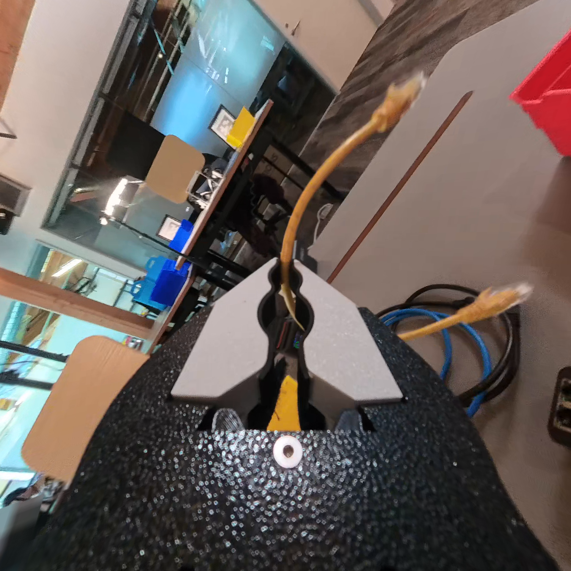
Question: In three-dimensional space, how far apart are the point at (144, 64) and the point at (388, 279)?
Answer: My estimate is 4.02 m.

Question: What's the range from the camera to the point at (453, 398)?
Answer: The point at (453, 398) sits about 0.06 m away.

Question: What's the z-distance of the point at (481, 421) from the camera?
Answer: Its depth is about 0.23 m.

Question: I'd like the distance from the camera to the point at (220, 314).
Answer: About 0.09 m.

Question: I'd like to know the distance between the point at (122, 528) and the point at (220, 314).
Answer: Estimated: 0.06 m.

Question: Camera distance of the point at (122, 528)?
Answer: The depth is 0.04 m.

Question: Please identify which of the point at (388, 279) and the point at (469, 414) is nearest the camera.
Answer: I'd say the point at (469, 414).

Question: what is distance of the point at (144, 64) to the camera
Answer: That's 2.84 m.

